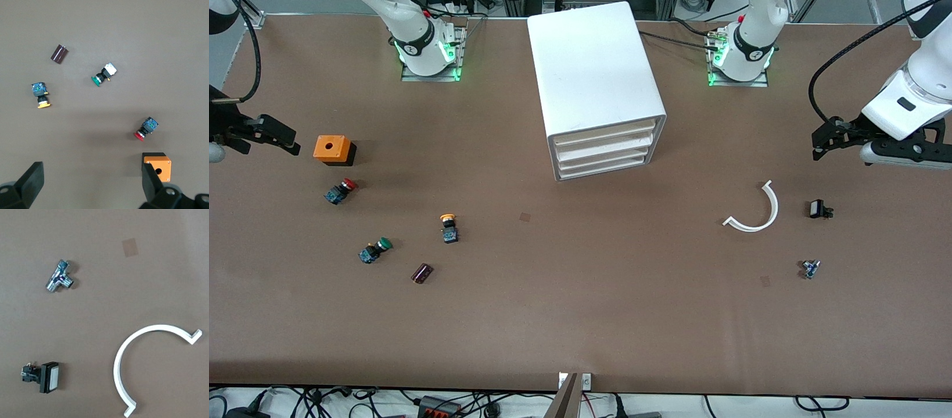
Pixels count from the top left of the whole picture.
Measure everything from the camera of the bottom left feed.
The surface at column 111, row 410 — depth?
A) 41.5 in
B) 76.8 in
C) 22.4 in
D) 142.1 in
C) 22.4 in
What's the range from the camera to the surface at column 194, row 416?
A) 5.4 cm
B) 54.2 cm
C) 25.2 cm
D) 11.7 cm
B) 54.2 cm
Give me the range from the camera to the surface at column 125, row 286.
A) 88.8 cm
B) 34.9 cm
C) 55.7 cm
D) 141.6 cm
C) 55.7 cm
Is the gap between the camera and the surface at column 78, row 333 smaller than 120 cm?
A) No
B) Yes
B) Yes
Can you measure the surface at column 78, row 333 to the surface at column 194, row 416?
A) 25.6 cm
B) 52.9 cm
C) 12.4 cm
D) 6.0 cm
A) 25.6 cm
